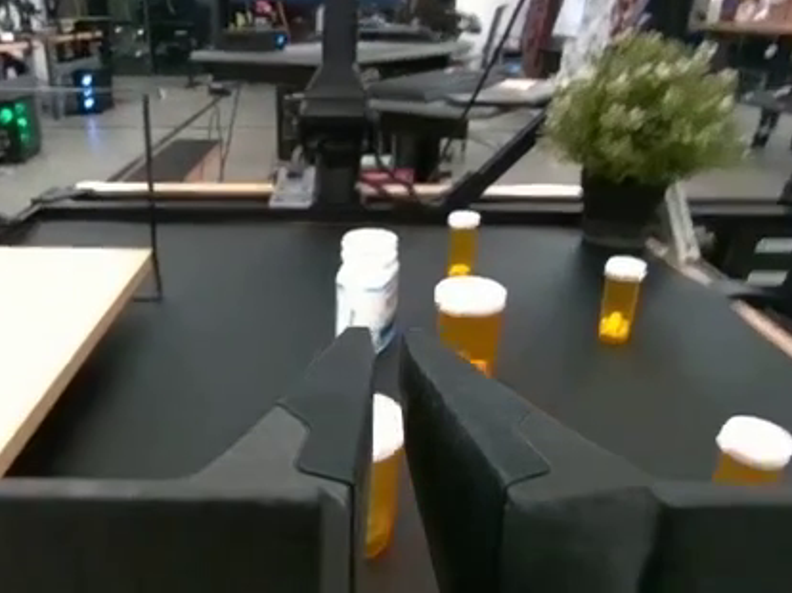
Since the round white cap at 762,446 won't move, the white bottle must go to the right in the image to meet it.
toward the round white cap at 762,446, the camera-relative depth direction for the white bottle: closer
best vertical move in the frame to get away from the round white cap at 762,446: up
The way the round white cap at 762,446 must go, vertically in the frame, to land at the white bottle is up.
